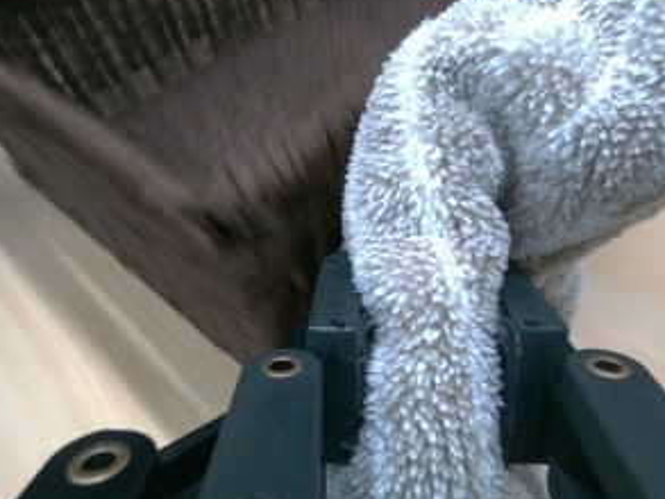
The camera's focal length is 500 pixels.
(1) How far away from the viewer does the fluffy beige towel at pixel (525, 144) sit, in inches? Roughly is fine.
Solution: 3 inches
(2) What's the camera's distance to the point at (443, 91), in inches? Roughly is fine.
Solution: 3 inches
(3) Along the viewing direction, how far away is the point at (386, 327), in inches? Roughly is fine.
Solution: 3 inches
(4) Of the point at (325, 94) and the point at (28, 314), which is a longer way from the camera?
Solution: the point at (325, 94)
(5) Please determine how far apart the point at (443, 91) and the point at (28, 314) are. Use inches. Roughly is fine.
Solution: 10 inches
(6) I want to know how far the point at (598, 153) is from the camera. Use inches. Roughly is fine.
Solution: 3 inches
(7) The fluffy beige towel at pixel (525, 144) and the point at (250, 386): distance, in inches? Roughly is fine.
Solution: 2 inches
